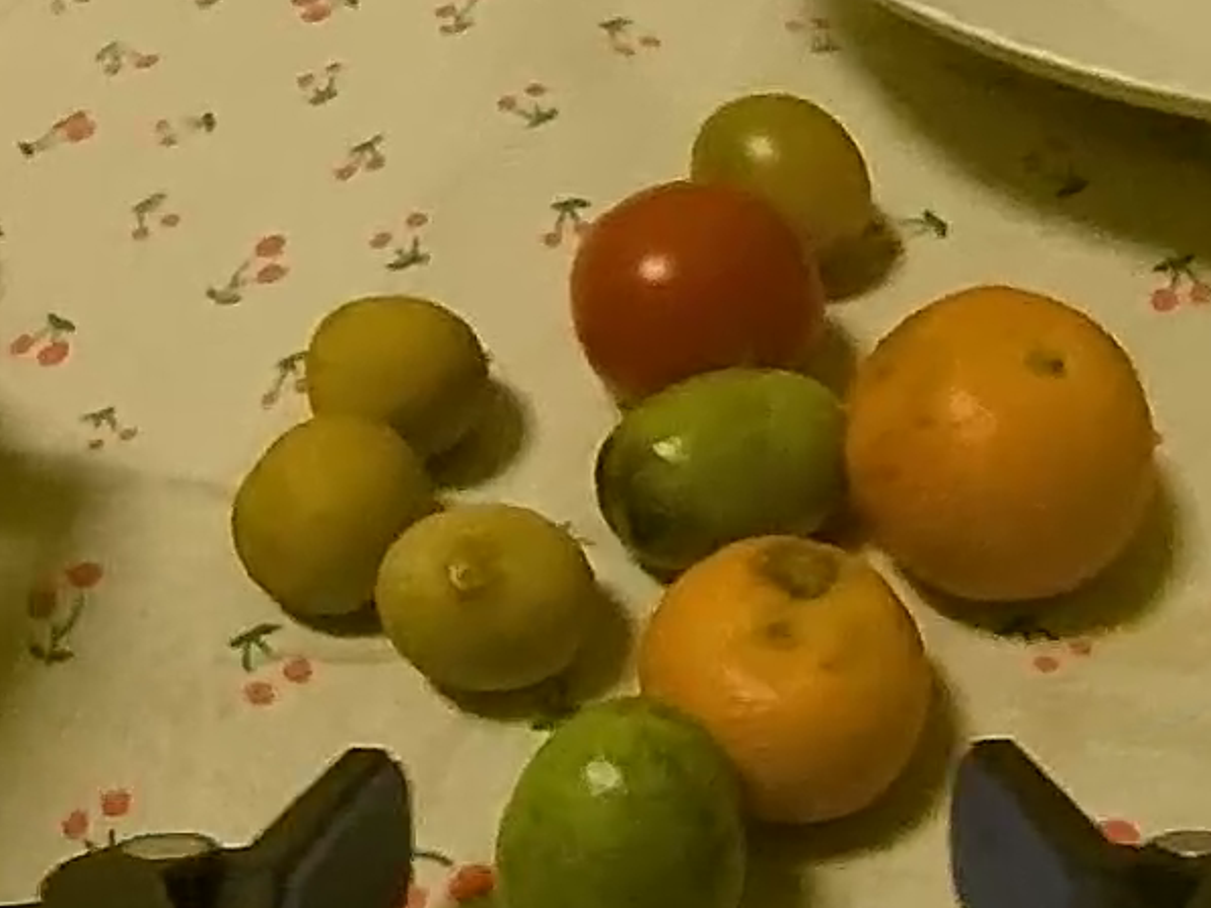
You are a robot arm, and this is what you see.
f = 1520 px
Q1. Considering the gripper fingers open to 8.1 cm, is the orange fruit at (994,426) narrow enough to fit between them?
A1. Yes.

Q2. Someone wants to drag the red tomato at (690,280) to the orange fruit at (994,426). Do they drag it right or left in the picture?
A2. Right.

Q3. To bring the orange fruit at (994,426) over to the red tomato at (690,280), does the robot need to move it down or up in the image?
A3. Up.

